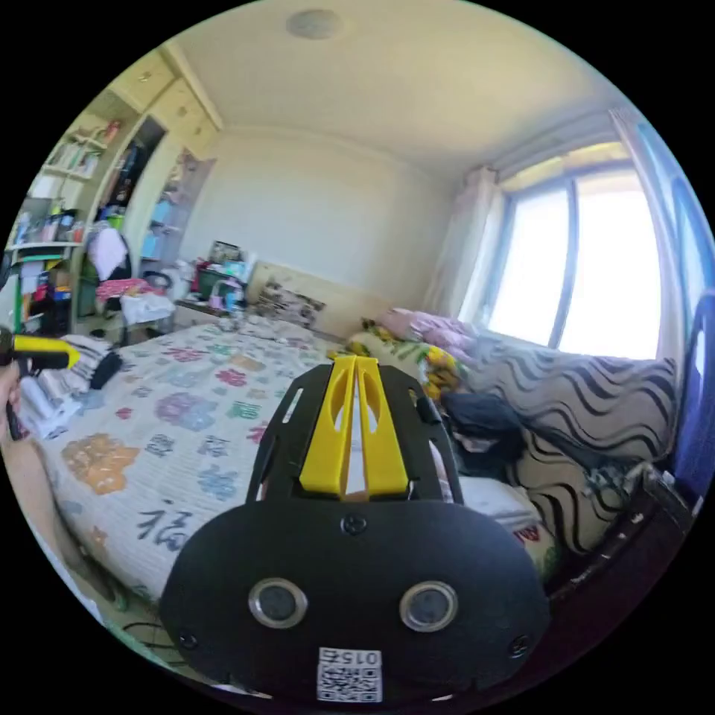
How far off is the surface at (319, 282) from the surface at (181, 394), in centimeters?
186.5
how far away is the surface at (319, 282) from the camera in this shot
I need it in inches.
82.3
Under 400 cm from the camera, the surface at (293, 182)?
yes
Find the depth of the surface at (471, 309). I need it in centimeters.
170.6
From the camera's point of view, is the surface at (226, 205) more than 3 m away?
no
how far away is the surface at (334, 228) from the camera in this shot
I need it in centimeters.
199.7
